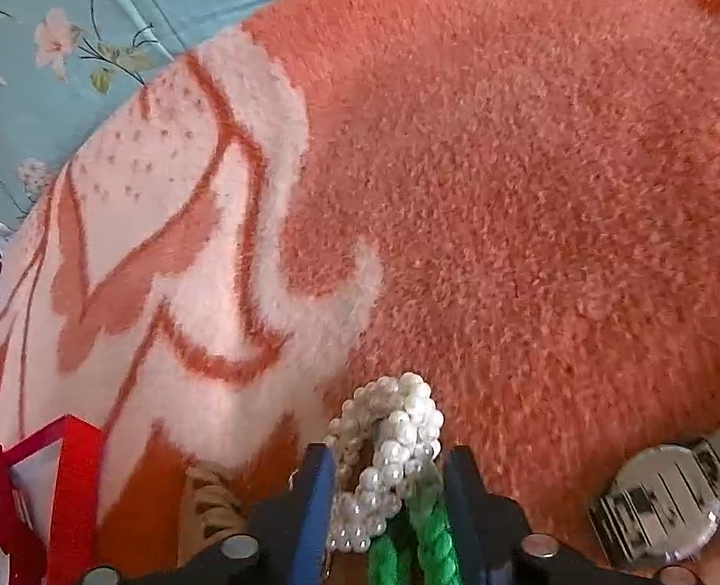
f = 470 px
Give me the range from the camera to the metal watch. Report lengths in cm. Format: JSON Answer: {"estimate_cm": 8.4}
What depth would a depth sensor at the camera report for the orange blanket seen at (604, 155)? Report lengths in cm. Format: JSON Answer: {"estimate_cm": 14.7}
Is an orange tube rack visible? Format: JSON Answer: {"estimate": false}
